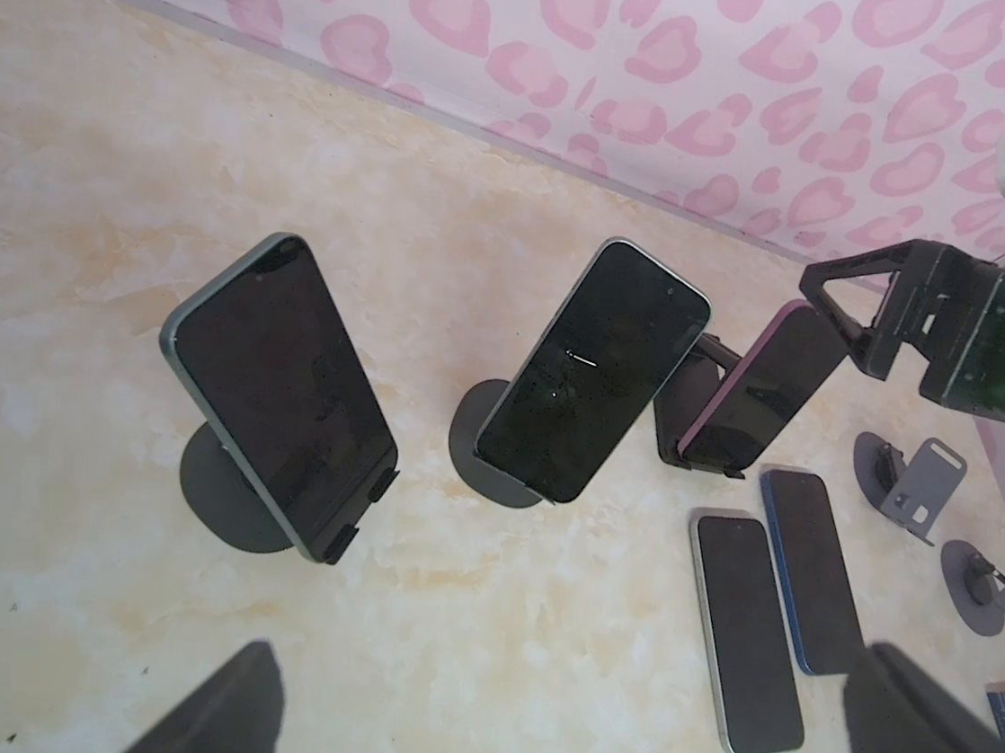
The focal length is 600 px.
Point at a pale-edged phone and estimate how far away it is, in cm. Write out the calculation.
Pixel: (259, 353)
Endpoints: (225, 448), (359, 360)
Apparent size = √((359 − 225)² + (448 − 360)²) = 160 px
Real size ≈ 7.1 cm
Depth = focal length × real size / apparent size = 600 × 7.1 / 160 = 26.6 cm
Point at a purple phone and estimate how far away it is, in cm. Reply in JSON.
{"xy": [798, 349], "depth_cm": 41.1}
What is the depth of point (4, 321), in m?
0.311
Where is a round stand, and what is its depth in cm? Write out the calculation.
Pixel: (223, 500)
Endpoints: (186, 446), (260, 552)
Apparent size = √((260 − 186)² + (552 − 446)²) = 129 px
Real size ≈ 6.7 cm
Depth = focal length × real size / apparent size = 600 × 6.7 / 129 = 31.2 cm
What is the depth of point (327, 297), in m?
0.277
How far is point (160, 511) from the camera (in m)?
0.307
